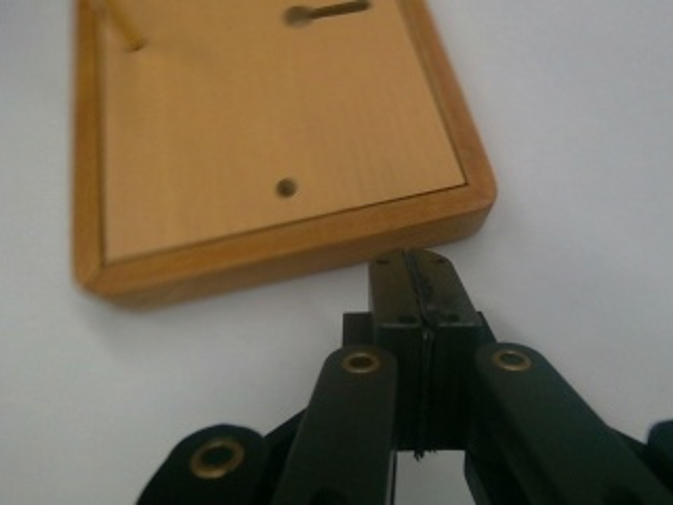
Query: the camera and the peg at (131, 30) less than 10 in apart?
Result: yep
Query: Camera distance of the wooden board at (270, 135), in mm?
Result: around 147 mm
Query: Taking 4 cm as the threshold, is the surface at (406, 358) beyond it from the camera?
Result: yep
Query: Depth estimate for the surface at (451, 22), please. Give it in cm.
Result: around 18.4 cm
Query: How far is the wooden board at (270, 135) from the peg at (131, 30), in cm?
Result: around 6.6 cm
